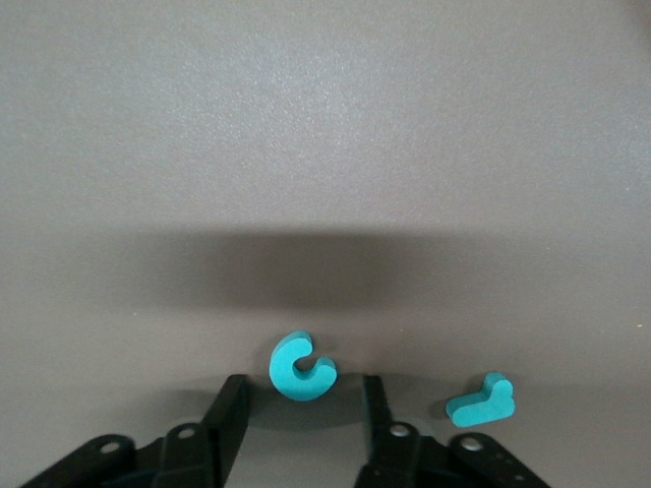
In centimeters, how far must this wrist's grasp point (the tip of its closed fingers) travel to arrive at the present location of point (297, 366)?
2.1

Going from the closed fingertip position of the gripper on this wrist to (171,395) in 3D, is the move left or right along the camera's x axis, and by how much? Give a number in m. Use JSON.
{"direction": "left", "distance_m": 0.051}

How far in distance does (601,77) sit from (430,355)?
0.396 feet

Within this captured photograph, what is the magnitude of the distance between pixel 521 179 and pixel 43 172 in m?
0.173

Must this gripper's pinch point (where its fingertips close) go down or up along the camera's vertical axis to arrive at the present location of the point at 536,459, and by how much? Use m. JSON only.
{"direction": "down", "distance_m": 0.027}

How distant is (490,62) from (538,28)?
0.020 meters

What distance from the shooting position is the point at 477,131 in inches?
5.63

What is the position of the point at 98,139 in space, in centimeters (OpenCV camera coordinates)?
(-8.1, -3.8, 13.7)

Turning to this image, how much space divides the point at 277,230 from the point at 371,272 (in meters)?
0.039

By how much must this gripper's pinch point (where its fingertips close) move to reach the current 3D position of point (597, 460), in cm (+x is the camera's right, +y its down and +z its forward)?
(12.5, 2.8, 0.2)

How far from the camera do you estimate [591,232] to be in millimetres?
151

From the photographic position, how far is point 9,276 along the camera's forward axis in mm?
142

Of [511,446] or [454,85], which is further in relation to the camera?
[511,446]

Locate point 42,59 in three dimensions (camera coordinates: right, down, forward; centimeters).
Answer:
(-9.7, -6.4, 13.2)

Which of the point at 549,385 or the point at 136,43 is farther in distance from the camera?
the point at 549,385

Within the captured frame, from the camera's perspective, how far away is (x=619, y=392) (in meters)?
0.162

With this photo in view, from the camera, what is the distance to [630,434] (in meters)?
0.165

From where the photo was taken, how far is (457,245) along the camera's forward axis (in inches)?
5.87

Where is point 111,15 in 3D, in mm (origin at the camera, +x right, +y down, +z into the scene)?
(-73, -78, 131)

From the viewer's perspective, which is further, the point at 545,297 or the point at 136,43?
the point at 545,297

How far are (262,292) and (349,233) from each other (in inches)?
1.54

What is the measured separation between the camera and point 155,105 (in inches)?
5.36

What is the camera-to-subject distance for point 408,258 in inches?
5.86

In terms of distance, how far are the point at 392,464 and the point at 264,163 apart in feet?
0.335

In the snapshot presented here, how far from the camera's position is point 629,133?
0.146 metres
